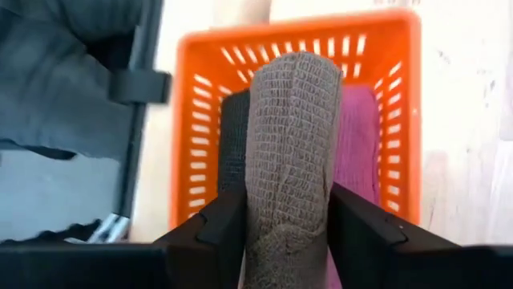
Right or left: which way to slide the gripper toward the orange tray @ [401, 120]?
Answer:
Right.
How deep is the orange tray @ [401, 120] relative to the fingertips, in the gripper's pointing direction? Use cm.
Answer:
Roughly 1.3 cm.
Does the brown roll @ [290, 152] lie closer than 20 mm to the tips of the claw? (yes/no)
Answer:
No.
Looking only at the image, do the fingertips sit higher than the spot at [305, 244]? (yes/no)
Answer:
Yes.
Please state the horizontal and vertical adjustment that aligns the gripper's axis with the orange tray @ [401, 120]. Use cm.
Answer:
Right by 5.2 cm / up by 2.7 cm.
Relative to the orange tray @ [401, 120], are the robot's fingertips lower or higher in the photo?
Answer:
Lower.
